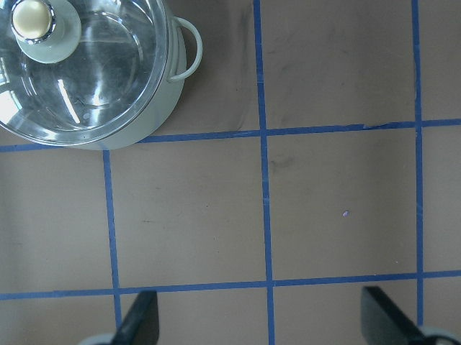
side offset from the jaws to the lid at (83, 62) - Left: 209 millimeters
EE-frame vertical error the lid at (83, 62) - Up: 177 millimeters
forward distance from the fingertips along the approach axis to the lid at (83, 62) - 296 millimeters
